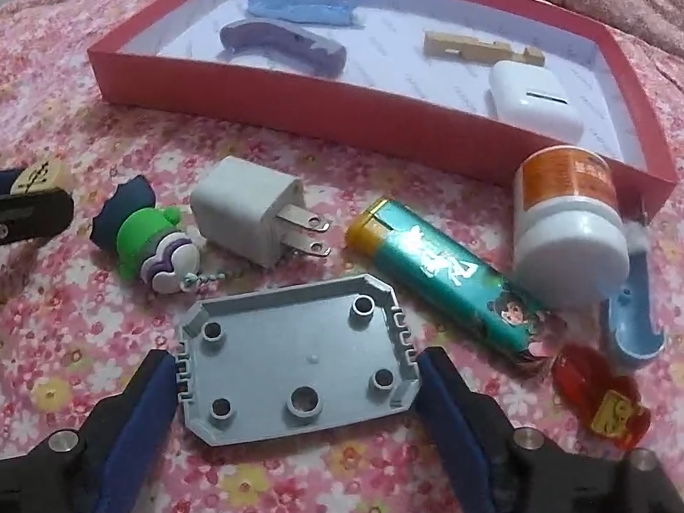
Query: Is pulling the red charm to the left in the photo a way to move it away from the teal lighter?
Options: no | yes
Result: no
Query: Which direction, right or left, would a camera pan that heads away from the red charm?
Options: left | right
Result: left
